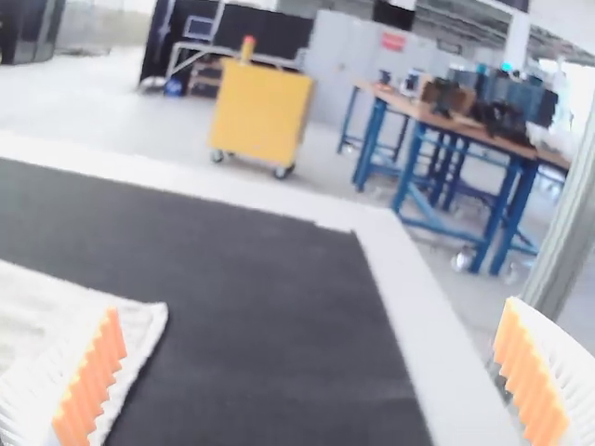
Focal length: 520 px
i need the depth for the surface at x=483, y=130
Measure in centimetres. Close to 275.9 cm.
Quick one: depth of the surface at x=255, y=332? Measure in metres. Somewhere near 0.542 m.
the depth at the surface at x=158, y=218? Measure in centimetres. Close to 76.6 cm.
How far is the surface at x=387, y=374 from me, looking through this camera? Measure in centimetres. The camera is 52.7 cm from the surface at x=387, y=374.
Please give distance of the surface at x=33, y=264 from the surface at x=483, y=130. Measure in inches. Roughly 105.9 in in a straight line.
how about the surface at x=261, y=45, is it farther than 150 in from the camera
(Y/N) Y
